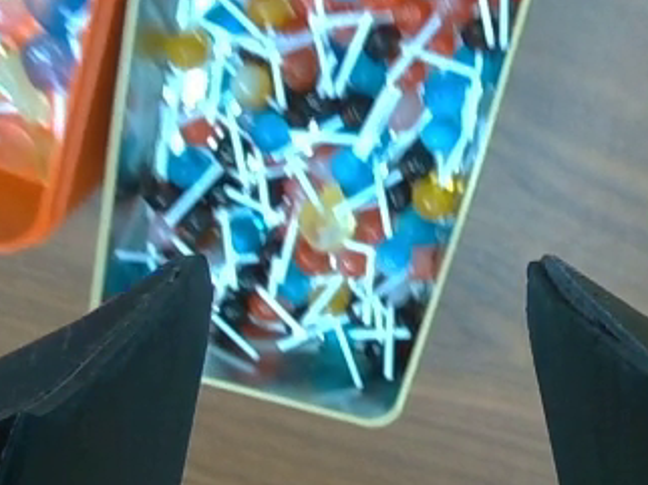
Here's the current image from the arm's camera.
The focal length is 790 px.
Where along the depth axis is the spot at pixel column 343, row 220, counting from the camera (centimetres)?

About 29.3 cm.

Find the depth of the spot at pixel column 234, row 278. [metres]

It's about 0.313 m away.

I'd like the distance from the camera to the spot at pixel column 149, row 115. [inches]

Depth: 11.1 in.

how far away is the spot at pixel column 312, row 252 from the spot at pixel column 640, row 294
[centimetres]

Somewhere around 13.0 cm.

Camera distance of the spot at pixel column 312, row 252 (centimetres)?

30.3 cm or so.

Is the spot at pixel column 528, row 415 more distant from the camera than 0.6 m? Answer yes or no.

No.

